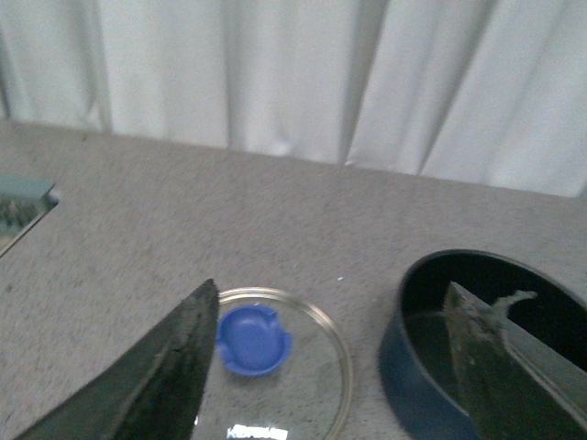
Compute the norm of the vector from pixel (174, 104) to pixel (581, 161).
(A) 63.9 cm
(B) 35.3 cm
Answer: A
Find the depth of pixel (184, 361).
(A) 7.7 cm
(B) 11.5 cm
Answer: A
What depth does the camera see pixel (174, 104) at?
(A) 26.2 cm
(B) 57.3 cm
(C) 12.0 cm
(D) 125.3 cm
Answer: B
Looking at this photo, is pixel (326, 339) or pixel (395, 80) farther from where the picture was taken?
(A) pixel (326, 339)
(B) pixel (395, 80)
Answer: B
